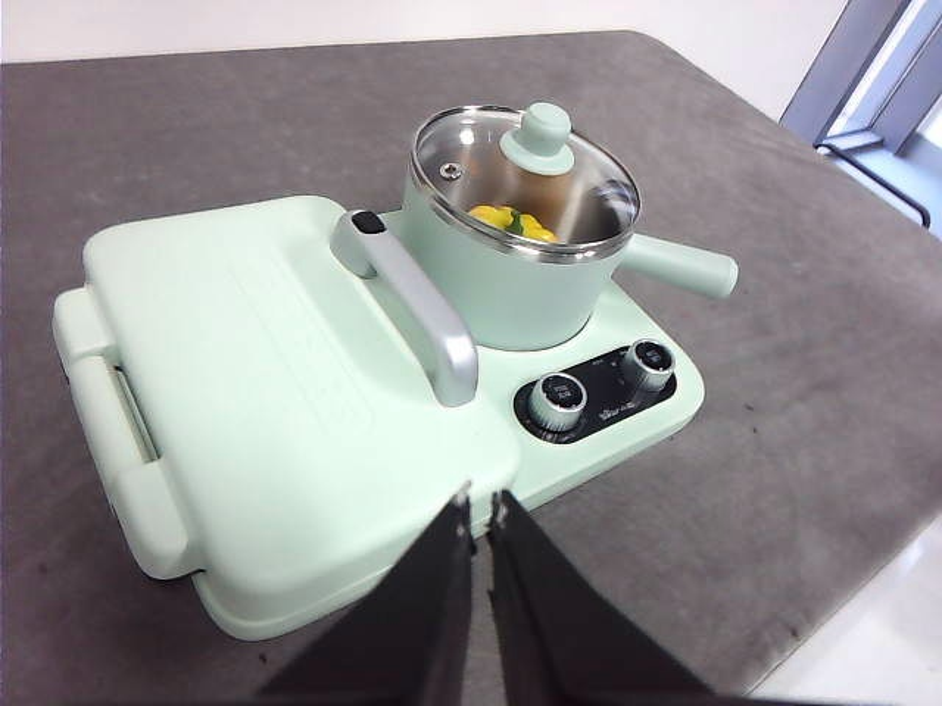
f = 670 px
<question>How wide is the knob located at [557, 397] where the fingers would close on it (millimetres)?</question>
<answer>I'd say 32 millimetres.</answer>
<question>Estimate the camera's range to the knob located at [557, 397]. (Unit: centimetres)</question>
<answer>It's roughly 41.3 centimetres from the lens.</answer>
